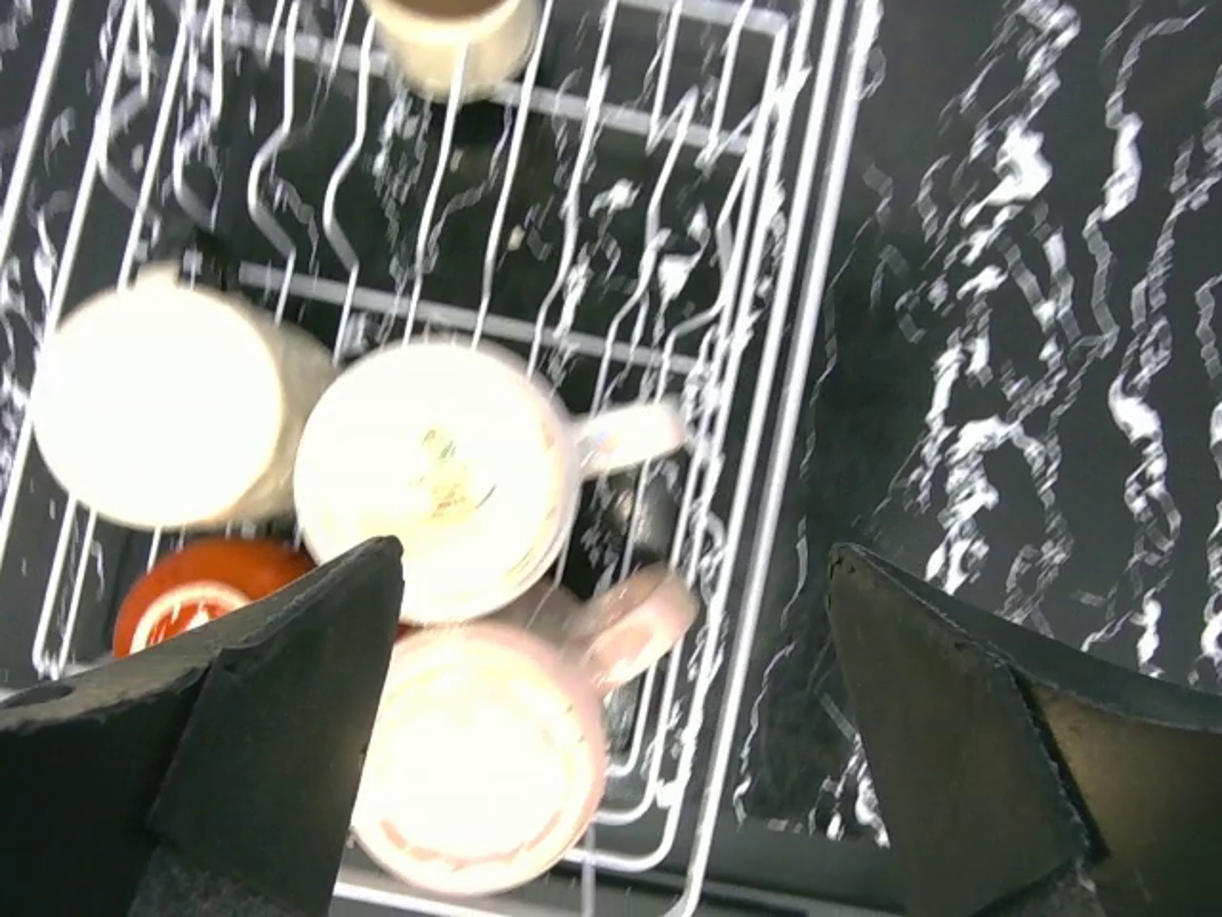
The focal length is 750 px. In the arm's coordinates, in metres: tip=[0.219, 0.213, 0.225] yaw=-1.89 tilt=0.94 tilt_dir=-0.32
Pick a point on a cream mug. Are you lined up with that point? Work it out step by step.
Cream mug: at (440, 449)
Going straight down, the gripper lands at: (615, 537)
Offset right in the image ≈ -0.052 m
Offset up in the image ≈ 0.030 m
Image right, in the arm's axes = (cos(yaw), sin(yaw)) = (cos(-1.89), sin(-1.89)) = (-0.314, -0.949)
Image up, in the arm's axes = (-sin(yaw), cos(yaw)) = (0.949, -0.314)
Move = offset right · image right + offset up · image up = -0.052 · (-0.314, -0.949) + 0.030 · (0.949, -0.314) = (0.045, 0.040) m
New position = tip + move = (0.219, 0.213) + (0.045, 0.040) = (0.264, 0.253) m
Distance to move = √(0.045² + 0.040²) = 0.060 m
Lined up (within 0.02 m)? 0.060 ≥ 0.02, so no
